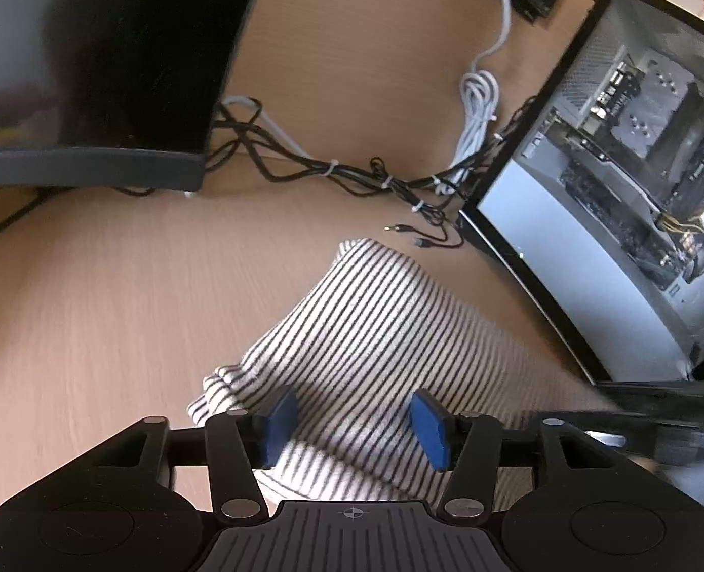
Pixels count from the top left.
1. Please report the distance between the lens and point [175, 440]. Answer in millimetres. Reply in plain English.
The z-distance from the camera to point [175, 440] is 84 mm.
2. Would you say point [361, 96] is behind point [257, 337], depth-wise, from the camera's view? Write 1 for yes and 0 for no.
1
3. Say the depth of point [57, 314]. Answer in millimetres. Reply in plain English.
From where the picture was taken, point [57, 314] is about 173 mm away.
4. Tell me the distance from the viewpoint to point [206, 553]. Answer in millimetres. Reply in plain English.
Measured from the camera, point [206, 553] is 47 mm away.
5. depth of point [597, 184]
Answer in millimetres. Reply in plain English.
The distance from the camera to point [597, 184] is 357 mm.
